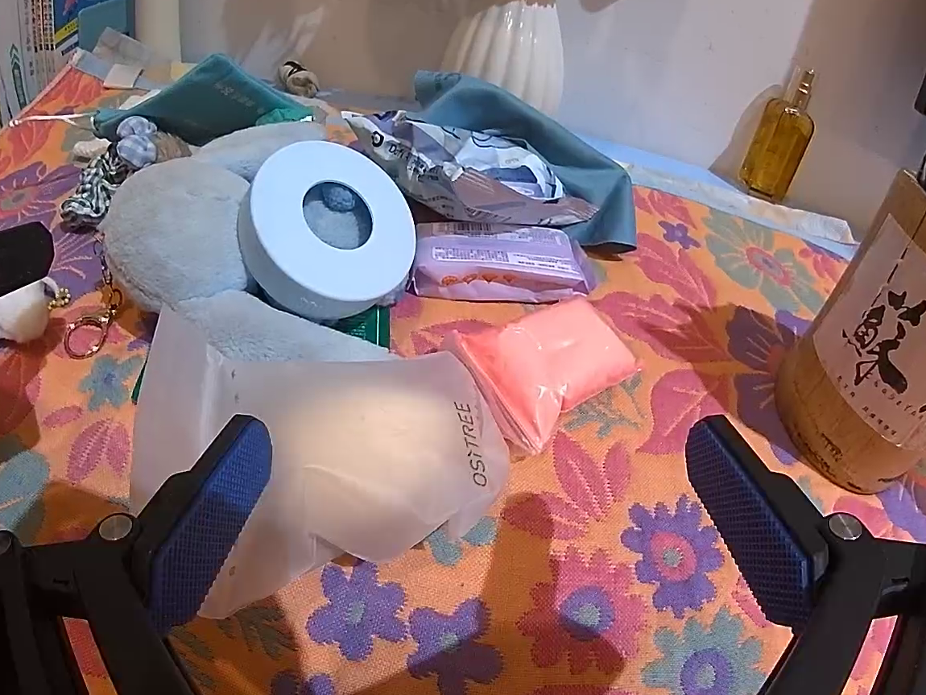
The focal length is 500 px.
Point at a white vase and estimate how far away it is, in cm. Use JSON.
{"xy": [507, 42], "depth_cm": 30.2}
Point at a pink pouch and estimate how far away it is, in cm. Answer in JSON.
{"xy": [539, 366], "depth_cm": 17.3}
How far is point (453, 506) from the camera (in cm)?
12.0
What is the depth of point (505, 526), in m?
0.143
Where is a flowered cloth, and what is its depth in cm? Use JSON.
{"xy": [592, 616], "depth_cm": 12.1}
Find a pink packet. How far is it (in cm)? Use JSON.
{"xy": [462, 260], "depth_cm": 21.6}
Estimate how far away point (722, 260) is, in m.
0.293
